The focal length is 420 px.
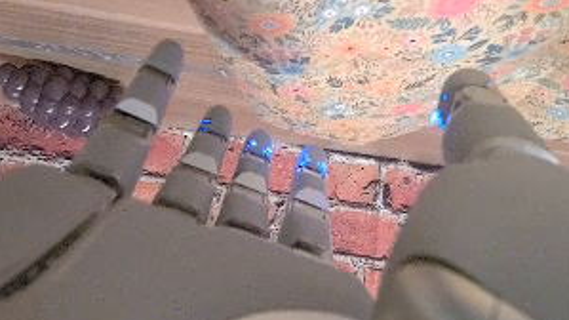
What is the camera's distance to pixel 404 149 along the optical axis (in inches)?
23.39

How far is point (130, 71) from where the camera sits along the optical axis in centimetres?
39.0

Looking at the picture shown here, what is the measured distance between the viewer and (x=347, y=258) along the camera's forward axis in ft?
2.080

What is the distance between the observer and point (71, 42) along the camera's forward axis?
33.3 cm

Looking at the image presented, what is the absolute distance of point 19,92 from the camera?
1.244ft

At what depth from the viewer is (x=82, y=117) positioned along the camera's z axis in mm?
395

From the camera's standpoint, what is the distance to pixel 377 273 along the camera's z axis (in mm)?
638

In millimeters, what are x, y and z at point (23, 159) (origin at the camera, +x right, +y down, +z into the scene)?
(-359, -3, 580)

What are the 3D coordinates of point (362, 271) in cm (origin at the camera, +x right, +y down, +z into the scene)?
(11.4, 14.9, 63.6)

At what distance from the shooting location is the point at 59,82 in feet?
1.248

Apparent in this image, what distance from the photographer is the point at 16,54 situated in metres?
0.374
